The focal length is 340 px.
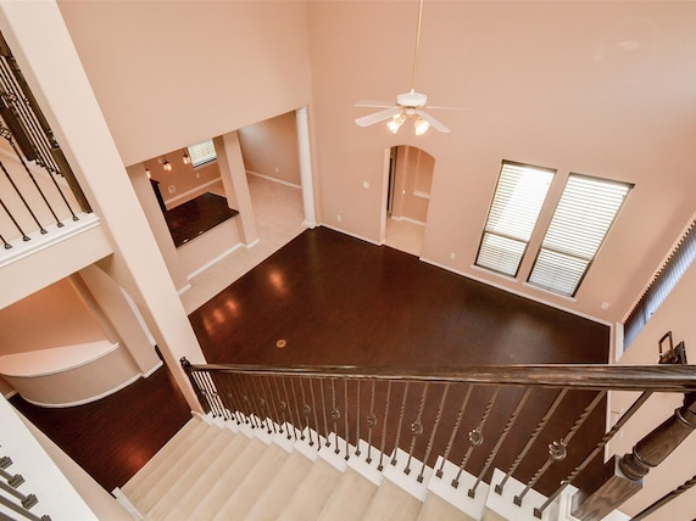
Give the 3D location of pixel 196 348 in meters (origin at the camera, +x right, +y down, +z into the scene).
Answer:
(-1.91, 1.12, 4.33)

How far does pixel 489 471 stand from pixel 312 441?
2461mm

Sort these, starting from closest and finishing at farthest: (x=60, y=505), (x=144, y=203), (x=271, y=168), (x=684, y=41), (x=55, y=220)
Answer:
(x=60, y=505) → (x=55, y=220) → (x=684, y=41) → (x=144, y=203) → (x=271, y=168)

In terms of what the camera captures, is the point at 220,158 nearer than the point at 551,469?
No

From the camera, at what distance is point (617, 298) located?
5672mm

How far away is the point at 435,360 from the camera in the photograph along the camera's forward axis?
5.47 metres

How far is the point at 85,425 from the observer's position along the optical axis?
4.77 metres

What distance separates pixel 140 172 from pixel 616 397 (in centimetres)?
752

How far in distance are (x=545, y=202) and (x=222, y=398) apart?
5743 millimetres

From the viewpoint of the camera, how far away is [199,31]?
4827 mm

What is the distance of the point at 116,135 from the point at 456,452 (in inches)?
231

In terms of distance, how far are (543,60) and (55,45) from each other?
5392 millimetres

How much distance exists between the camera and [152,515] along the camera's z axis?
3.18 metres

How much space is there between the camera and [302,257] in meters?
7.88

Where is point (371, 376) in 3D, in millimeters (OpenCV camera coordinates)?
(136, 681, 2009)

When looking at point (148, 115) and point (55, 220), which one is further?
point (148, 115)

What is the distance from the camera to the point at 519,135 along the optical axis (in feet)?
17.5

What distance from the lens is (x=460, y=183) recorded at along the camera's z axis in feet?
20.5

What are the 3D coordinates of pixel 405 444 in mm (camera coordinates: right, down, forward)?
(716, 2302, 4282)

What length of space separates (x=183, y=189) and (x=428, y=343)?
8746mm

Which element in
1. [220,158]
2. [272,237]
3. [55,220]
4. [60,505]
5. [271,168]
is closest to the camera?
[60,505]

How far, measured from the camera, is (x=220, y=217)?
766 cm

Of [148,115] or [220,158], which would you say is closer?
[148,115]
